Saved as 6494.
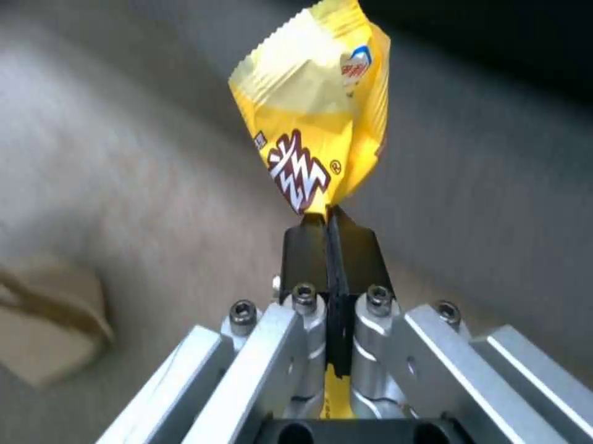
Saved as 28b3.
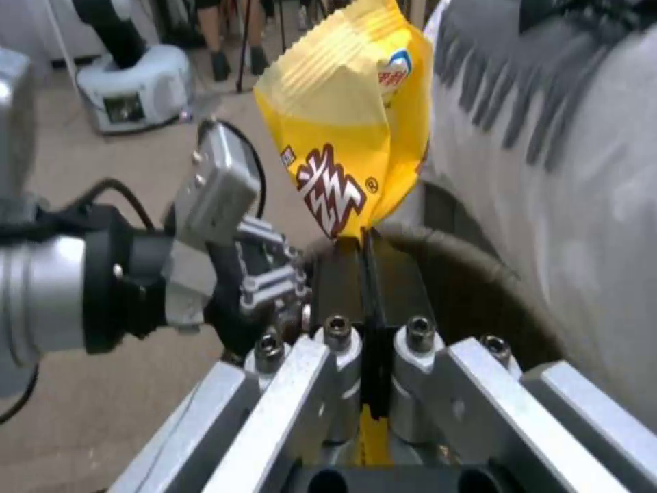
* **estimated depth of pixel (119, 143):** 64.3 inches.
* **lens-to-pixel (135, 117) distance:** 65.8 inches.
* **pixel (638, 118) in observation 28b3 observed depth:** 11.7 inches.
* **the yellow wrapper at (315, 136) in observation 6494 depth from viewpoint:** 5.5 inches.
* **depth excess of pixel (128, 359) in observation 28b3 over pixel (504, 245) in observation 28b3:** 13.3 inches.
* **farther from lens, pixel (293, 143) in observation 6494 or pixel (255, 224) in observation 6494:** Pixel (255, 224) in observation 6494.
